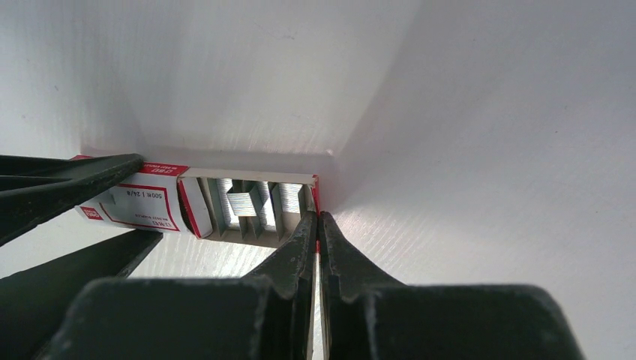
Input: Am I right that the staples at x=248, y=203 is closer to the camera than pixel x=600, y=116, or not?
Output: No.
